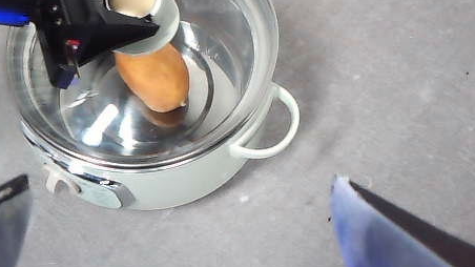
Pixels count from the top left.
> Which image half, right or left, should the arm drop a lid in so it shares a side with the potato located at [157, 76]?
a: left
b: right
a
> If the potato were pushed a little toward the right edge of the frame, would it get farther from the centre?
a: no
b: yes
a
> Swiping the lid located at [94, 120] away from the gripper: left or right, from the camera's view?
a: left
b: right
a
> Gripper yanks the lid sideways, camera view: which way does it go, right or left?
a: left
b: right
b
